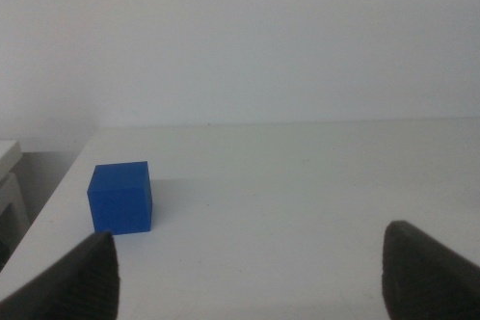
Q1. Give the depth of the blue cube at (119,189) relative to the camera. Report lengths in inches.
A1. around 16 in

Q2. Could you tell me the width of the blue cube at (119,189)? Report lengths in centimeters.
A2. around 5 cm

